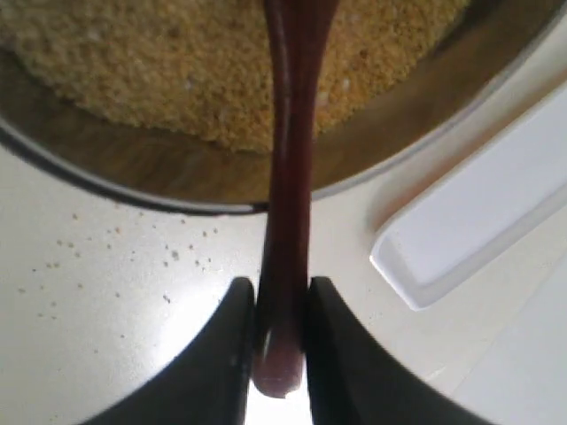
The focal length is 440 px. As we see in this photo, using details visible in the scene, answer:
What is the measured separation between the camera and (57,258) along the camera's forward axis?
17.2 centimetres

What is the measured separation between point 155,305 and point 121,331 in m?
0.022

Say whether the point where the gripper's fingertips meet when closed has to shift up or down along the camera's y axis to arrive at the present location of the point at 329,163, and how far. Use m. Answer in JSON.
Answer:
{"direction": "up", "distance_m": 0.040}

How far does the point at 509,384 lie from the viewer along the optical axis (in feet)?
2.600

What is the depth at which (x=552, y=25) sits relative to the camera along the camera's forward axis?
0.109 metres

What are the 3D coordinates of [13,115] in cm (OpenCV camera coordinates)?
(-4.0, -1.2, 6.5)

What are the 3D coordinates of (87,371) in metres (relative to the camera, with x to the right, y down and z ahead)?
(-0.103, 0.094, 0.234)

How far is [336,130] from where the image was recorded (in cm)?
12.2

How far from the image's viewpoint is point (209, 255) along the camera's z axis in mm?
218

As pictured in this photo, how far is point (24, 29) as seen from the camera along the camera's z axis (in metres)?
0.071

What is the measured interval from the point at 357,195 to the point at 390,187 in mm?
24

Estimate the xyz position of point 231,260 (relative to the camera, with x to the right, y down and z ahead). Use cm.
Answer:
(-2.6, 3.5, 23.0)

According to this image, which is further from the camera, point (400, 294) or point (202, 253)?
point (400, 294)

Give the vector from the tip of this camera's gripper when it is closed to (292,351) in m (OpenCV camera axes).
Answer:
(0.003, 0.007, -0.012)

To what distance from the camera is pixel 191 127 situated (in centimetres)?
10.6

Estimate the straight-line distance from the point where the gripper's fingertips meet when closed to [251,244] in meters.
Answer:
0.110

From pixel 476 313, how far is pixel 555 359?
0.212 metres

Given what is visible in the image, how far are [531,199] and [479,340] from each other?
0.405 meters

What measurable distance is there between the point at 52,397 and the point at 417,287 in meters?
0.291

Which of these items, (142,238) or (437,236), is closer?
(142,238)

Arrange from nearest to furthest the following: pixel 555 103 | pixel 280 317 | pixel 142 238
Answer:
pixel 280 317
pixel 142 238
pixel 555 103

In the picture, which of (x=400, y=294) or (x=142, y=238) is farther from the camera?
(x=400, y=294)

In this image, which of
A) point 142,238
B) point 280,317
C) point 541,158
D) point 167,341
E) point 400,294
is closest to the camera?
point 280,317

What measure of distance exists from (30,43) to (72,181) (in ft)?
0.078

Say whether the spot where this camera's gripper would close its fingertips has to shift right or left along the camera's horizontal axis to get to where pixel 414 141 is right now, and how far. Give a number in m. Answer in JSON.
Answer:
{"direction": "right", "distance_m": 0.036}

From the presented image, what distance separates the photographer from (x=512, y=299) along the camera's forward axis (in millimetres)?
619

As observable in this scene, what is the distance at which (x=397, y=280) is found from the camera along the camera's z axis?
0.343 metres
